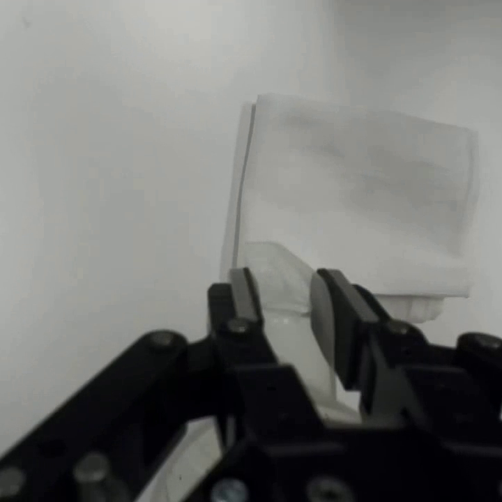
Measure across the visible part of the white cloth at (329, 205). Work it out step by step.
True size ≈ 17.5 cm
Endpoints: (241, 192), (468, 226)
Size in the image = sqrt((468 - 241)^2 + (226 - 192)^2) = 230 px
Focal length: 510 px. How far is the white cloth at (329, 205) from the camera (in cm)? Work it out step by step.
Distance from the camera = focal length * true size / size in the image = 510 * 17.5 / 230 = 38.8 cm
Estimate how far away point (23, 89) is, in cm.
38.2
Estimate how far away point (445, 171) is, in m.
0.388
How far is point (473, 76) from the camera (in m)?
0.419
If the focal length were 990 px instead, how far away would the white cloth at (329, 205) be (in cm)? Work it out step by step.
Distance from the camera = focal length * true size / size in the image = 990 * 17.5 / 230 = 75.3 cm
